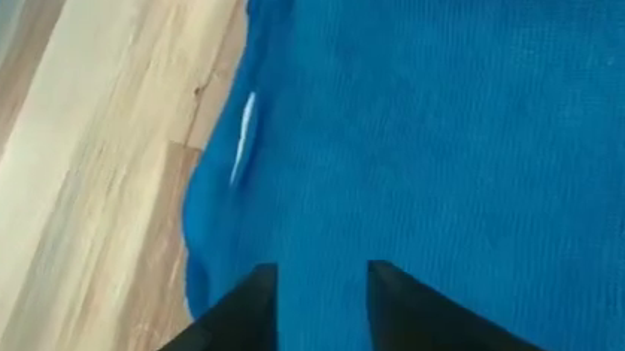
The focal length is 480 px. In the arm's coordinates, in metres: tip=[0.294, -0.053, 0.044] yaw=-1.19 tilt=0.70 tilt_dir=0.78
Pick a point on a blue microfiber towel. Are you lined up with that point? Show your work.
Blue microfiber towel: at (451, 139)
Going straight down, the gripper lands at: (353, 299)
Gap right in the picture ≈ 0.035 m
Gap up in the picture ≈ 0.050 m
Picture right, in the arm's axes = (cos(yaw), sin(yaw)) = (cos(-1.19), sin(-1.19)) = (0.372, -0.928)
Picture up, in the arm's axes = (-sin(yaw), cos(yaw)) = (0.928, 0.372)
Move = gap right * picture right + gap up * picture up = 0.035 * (0.372, -0.928) + 0.050 * (0.928, 0.372) = (0.059, -0.014) m
Goal = tip + move = (0.294, -0.053) + (0.059, -0.014) = (0.353, -0.067) m
Distance to move = sqrt(0.059^2 + (-0.014)^2) = 0.061 m
Lined up (within 0.02 m)? 0.061 >= 0.02, so no
